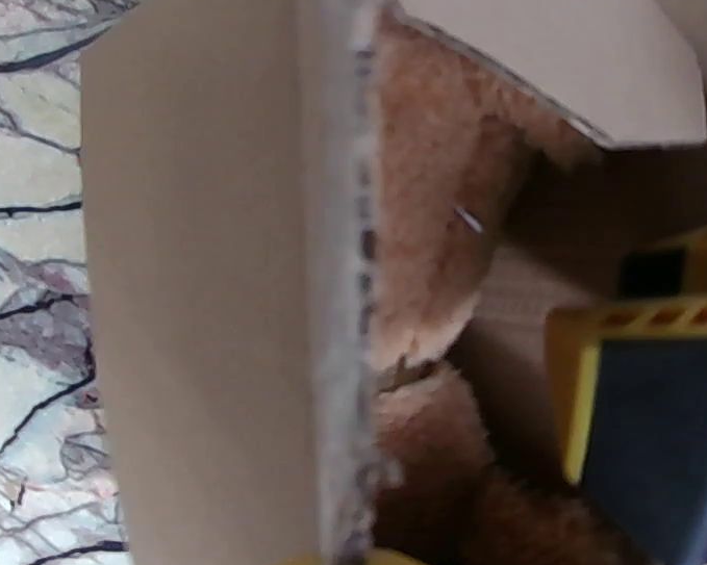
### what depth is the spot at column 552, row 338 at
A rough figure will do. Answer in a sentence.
Along the camera's viewing axis, the spot at column 552, row 338 is 150mm out.

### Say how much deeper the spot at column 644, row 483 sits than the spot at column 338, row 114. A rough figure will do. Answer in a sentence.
In this image, the spot at column 644, row 483 is behind the spot at column 338, row 114 by roughly 61mm.

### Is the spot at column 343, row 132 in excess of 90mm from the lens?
No.

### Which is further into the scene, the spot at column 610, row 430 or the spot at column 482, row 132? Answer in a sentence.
From the camera's viewpoint, the farther of the spot at column 610, row 430 and the spot at column 482, row 132 is the spot at column 482, row 132.

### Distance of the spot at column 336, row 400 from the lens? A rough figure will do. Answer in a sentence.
By my estimate, the spot at column 336, row 400 is 66mm from the camera.

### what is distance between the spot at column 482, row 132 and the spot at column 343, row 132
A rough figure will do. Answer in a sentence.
Measured in 3D, the distance from the spot at column 482, row 132 to the spot at column 343, row 132 is 119mm.

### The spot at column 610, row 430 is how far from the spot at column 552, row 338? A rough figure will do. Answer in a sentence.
From the spot at column 552, row 338 to the spot at column 610, row 430 it is 27mm.

